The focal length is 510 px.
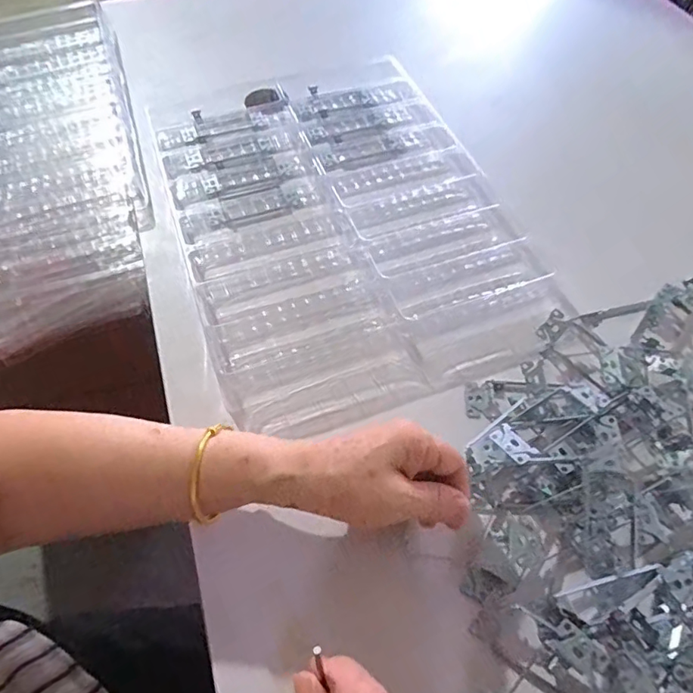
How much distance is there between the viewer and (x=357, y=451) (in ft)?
1.05

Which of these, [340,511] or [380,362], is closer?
[340,511]

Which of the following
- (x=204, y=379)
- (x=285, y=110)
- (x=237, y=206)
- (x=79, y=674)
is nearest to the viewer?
(x=79, y=674)

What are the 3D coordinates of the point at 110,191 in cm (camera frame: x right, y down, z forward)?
(-26.5, -17.5, 57.3)

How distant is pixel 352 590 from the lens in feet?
1.21

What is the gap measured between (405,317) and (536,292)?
13.3cm

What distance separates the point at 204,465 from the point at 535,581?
0.25 meters

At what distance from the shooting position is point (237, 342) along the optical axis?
472mm

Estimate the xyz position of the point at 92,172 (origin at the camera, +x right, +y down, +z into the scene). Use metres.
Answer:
(-0.297, -0.204, 0.598)

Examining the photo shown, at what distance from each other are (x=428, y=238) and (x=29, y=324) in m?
0.49

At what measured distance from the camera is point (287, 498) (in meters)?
0.32

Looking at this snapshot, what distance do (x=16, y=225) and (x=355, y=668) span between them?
0.57m

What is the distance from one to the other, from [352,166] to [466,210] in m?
0.14

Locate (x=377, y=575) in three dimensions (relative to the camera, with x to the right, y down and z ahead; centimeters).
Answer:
(2.2, 16.7, 37.3)

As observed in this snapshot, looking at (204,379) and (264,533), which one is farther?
(204,379)

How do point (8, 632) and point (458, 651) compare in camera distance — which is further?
point (8, 632)

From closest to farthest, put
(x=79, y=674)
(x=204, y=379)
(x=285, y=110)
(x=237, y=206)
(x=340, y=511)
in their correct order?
1. (x=340, y=511)
2. (x=79, y=674)
3. (x=204, y=379)
4. (x=237, y=206)
5. (x=285, y=110)

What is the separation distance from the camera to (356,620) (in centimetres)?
35.8

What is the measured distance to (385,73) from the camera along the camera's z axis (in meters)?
0.66

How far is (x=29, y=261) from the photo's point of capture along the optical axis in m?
0.58

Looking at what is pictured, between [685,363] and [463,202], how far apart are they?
0.27 meters

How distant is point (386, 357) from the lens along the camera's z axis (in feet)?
1.53

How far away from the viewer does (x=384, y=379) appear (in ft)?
1.50
